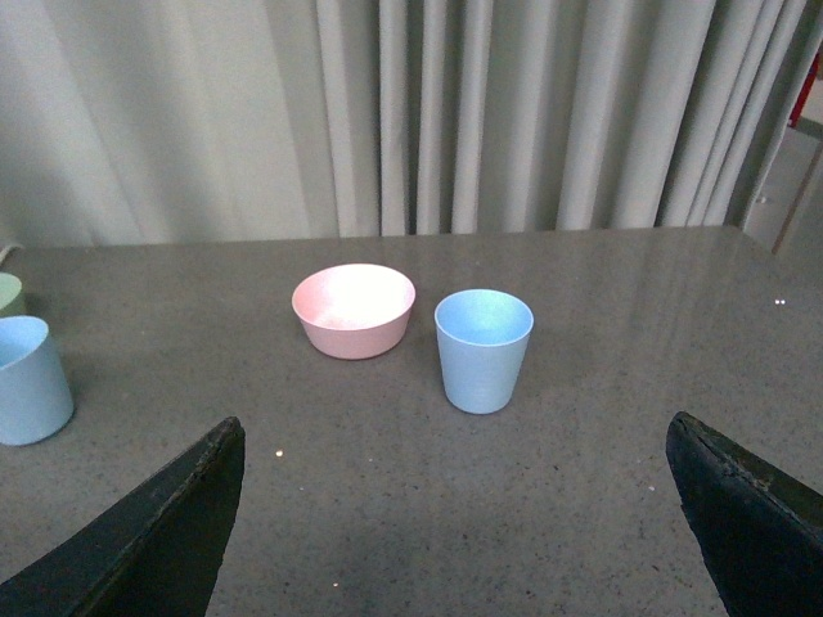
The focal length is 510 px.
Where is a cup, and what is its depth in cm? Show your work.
Position in the image: (484, 324)
Edge pixels: (484, 289), (484, 413)
Size in pixels = 413 - 289 = 124 px
Real size ~ 10.4 cm
Distance = focal length * real size / size in pixels = 510 * 10.4 / 124 = 42.8 cm
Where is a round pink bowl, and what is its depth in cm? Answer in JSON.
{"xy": [352, 307], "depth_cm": 56.1}
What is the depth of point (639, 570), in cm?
31.5
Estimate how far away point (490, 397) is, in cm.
41.8
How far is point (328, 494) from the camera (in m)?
0.364
